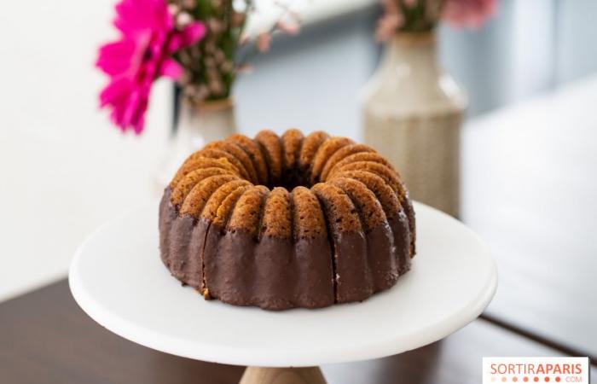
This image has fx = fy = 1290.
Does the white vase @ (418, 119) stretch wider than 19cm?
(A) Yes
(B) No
(B)
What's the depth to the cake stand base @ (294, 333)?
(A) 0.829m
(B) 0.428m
(A)
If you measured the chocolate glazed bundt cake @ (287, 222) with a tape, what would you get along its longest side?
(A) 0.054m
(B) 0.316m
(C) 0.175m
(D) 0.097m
(C)
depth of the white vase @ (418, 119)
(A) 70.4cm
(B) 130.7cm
(B)
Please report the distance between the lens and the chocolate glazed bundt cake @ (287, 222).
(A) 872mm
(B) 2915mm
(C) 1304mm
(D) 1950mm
(A)
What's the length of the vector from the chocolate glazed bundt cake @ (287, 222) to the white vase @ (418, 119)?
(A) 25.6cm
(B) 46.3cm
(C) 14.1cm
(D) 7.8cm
(B)
